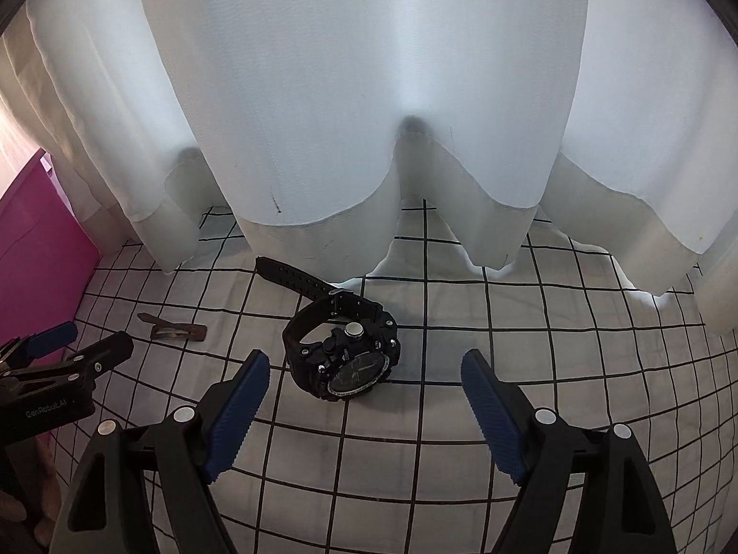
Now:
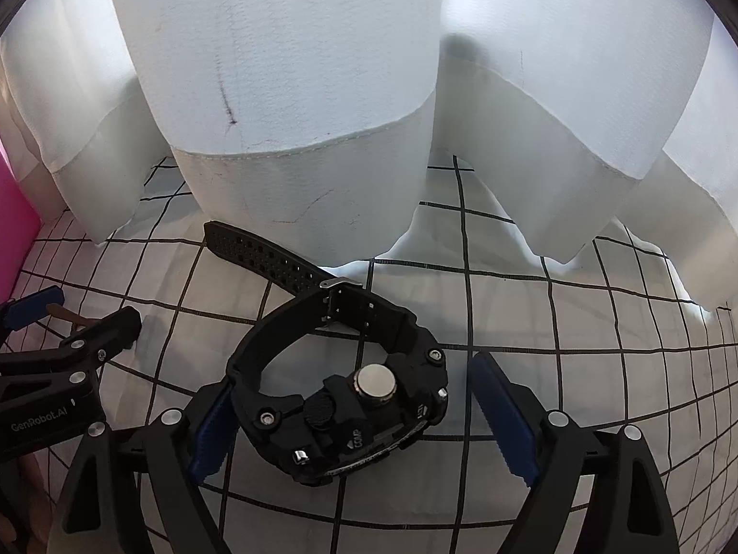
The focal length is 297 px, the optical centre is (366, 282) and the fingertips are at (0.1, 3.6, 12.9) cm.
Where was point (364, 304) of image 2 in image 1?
[354, 302]
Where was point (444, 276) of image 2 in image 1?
[410, 285]
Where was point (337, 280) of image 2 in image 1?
[338, 290]
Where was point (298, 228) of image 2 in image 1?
[315, 261]
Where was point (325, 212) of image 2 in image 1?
[330, 252]
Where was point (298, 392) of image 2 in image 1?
[318, 341]
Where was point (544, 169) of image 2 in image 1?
[469, 208]
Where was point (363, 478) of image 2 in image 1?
[358, 404]
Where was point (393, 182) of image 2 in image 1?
[368, 232]
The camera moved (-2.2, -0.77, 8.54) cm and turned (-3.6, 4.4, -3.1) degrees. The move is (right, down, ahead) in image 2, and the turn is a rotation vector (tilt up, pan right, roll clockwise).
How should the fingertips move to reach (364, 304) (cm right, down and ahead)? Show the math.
Match in image 1: (354, 302)
Lens distortion: small
Without the rotation = (354, 302) rotated by (3.6, -4.4, 3.1) degrees = (331, 282)
Disparity in x = 331 − 364 = -33 px
Pixels from centre = 331 − 366 = -35 px
Depth = (focal length × move right − pixels from centre × move ahead) ÷ disparity = (297 × (-2.2) − (-35) × 8.54) ÷ (-33) = (-653.4 − (-298.9)) ÷ (-33) = -354.5 ÷ (-33) = 10.7 cm
Right of the camera = (x − centre x) × depth ÷ focal length = (364 − 366) × 10.7 ÷ 297 = -0.1 cm
Down from the camera = (y − centre y) × depth ÷ focal length = (304 − 282) × 10.7 ÷ 297 = 0.8 cm
From the fingertips = (right, down, depth) − fingertips = (-0.1, 0.8, 10.7) − (0.1, 3.6, 12.9) = (-0.2, -2.8, -2.2) cm
Between the fingers? no
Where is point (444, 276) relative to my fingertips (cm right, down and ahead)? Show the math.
Match in image 1: (410, 285)
Lens distortion: small
Without the rotation = (410, 285) rotated by (3.6, -4.4, 3.1) degrees = (387, 268)
Disparity in x = 387 − 444 = -57 px
Pixels from centre = 387 − 366 = 21 px
Depth = (focal length × move right − pixels from centre × move ahead) ÷ disparity = (297 × (-2.2) − 21 × 8.54) ÷ (-57) = (-653.4 − 179.34) ÷ (-57) = -832.74 ÷ (-57) = 14.6 cm
Right of the camera = (x − centre x) × depth ÷ focal length = (444 − 366) × 14.6 ÷ 297 = 3.8 cm
Down from the camera = (y − centre y) × depth ÷ focal length = (276 − 282) × 14.6 ÷ 297 = -0.3 cm
From the fingertips = (right, down, depth) − fingertips = (3.8, -0.3, 14.6) − (0.1, 3.6, 12.9) = (3.7, -3.9, 1.7) cm
Between the fingers? no
